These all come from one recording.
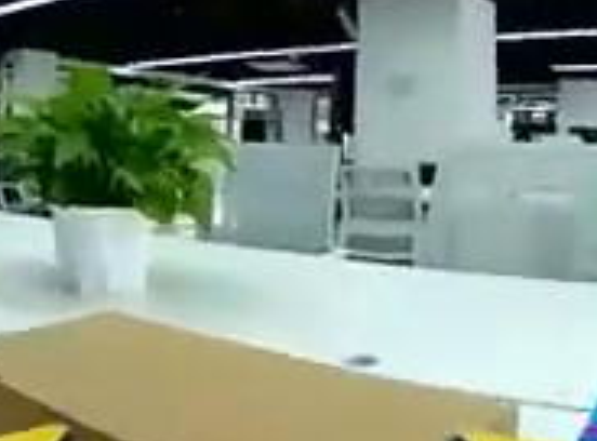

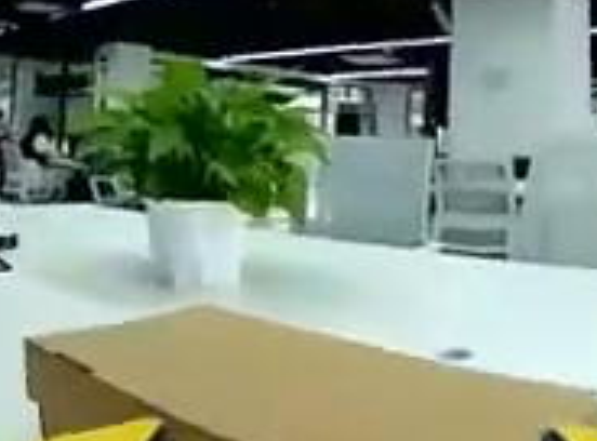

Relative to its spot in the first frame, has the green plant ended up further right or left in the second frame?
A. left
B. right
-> B.
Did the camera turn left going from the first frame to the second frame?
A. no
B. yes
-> B.
